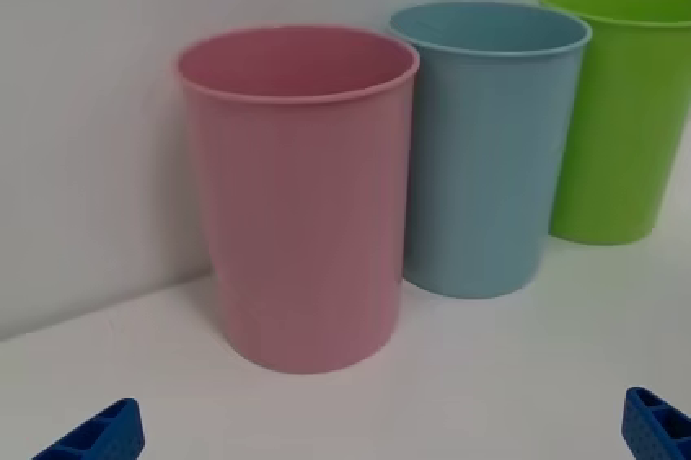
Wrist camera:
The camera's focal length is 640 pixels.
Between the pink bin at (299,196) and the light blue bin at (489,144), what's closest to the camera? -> The pink bin.
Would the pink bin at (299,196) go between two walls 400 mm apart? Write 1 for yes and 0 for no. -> 1
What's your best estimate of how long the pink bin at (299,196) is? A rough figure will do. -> Approx. 10 in.
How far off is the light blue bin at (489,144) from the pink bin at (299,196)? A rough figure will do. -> Approx. 6 in.
